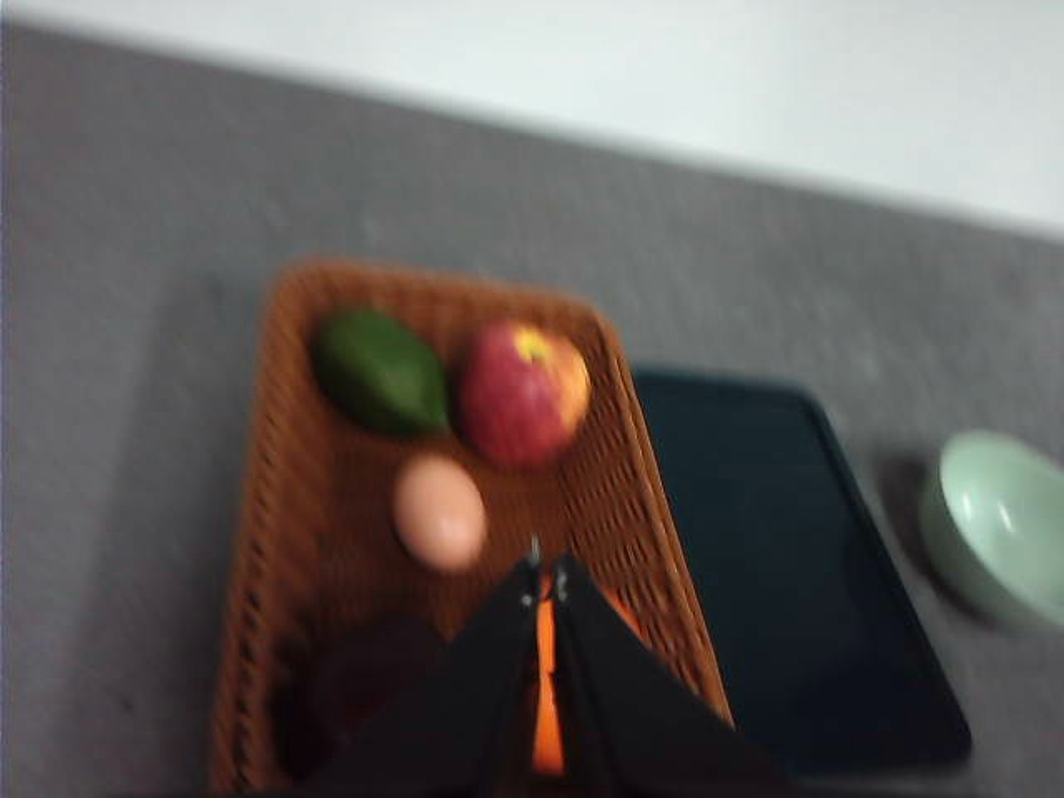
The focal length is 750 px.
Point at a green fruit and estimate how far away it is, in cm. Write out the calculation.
Position in the image: (374, 366)
Edges: (319, 327), (446, 422)
Apparent size = sqrt((446 - 319)^2 + (422 - 327)^2) = 159 px
Physical size ≈ 8.2 cm
Depth = focal length * physical size / apparent size = 750 * 8.2 / 159 = 38.7 cm
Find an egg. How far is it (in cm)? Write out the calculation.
Position in the image: (438, 506)
Edges: (439, 454), (439, 571)
Apparent size = 571 - 454 = 117 px
Physical size ≈ 5.9 cm
Depth = focal length * physical size / apparent size = 750 * 5.9 / 117 = 37.8 cm
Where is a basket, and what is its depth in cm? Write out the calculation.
Position in the image: (323, 566)
Edges: (238, 533), (655, 469)
Apparent size = sqrt((655 - 238)^2 + (533 - 469)^2) = 422 px
Physical size ≈ 20.2 cm
Depth = focal length * physical size / apparent size = 750 * 20.2 / 422 = 35.9 cm
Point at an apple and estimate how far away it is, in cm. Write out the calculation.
Position in the image: (522, 383)
Edges: (499, 465), (543, 331)
Apparent size = sqrt((543 - 499)^2 + (465 - 331)^2) = 141 px
Physical size ≈ 7.7 cm
Depth = focal length * physical size / apparent size = 750 * 7.7 / 141 = 41.0 cm
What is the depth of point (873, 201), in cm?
85.5
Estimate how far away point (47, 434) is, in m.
0.370
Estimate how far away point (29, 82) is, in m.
0.527
